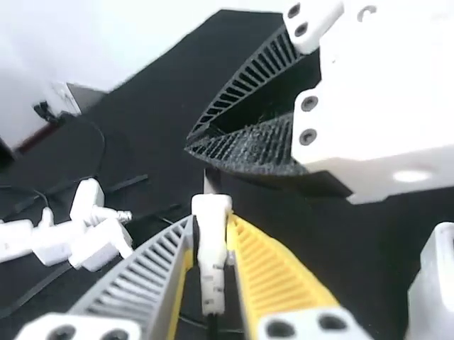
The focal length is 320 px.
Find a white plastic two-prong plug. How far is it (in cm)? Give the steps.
Pixel: (211, 209)
Opposite edges: (211, 194), (211, 313)
Size in pixels = 313 − 194 = 119 px
Actual size ≈ 4.0 cm
Depth = focal length × actual size / size in pixels = 320 × 4.0 / 119 = 10.8 cm
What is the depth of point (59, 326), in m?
0.070
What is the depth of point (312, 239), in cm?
30.1
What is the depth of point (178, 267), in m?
0.100
